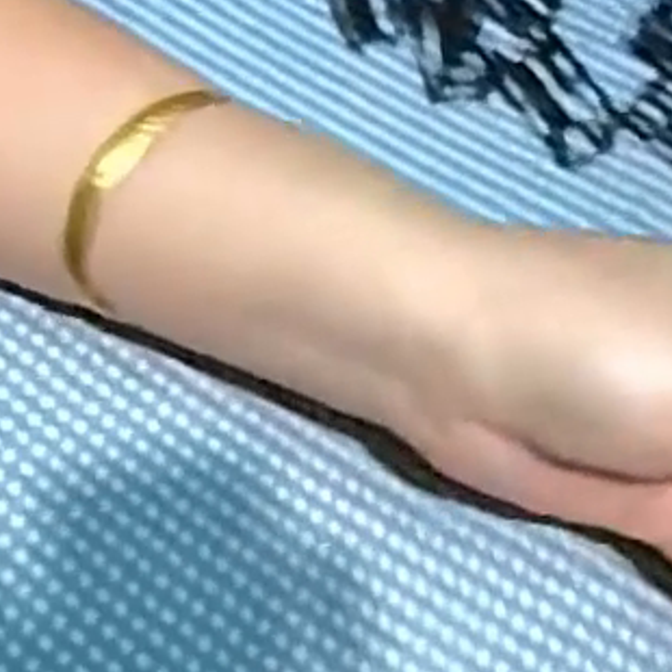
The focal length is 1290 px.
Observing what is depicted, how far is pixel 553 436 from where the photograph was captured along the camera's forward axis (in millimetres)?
241

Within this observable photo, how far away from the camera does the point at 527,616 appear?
30.2 cm

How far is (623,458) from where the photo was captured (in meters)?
0.240

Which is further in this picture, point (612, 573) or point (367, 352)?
point (612, 573)

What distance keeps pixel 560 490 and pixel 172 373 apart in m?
0.097

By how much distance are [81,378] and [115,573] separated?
48 mm

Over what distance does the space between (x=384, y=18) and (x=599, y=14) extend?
61mm

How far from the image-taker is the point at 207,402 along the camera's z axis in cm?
31.0

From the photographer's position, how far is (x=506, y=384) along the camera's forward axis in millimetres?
235

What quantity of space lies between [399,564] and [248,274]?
0.085 metres

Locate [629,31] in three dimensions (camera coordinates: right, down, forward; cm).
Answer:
(8.4, -8.7, 37.2)

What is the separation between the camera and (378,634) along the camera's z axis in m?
0.295

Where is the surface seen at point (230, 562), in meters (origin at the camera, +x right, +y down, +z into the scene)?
(-0.024, 0.051, 0.296)

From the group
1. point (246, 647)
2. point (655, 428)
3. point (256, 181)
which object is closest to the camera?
point (655, 428)

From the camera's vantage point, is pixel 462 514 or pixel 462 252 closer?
pixel 462 252

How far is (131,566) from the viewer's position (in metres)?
0.293

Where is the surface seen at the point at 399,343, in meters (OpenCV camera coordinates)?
(0.012, 0.001, 0.242)

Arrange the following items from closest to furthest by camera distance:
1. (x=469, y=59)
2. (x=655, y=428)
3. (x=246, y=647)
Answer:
(x=655, y=428)
(x=246, y=647)
(x=469, y=59)

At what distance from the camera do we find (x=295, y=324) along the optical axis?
0.257 meters

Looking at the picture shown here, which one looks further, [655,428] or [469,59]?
[469,59]

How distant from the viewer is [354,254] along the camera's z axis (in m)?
0.247

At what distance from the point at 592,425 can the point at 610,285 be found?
0.025m

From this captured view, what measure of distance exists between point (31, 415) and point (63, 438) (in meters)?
0.010
